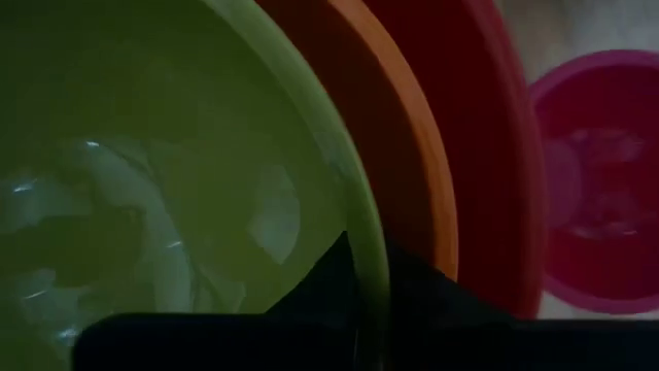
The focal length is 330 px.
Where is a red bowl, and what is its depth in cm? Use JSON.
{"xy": [595, 96], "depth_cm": 16.8}
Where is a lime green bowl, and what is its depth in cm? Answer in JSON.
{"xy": [166, 101], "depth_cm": 13.4}
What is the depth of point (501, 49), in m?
0.091
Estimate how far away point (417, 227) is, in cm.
10.9
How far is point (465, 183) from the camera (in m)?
0.105
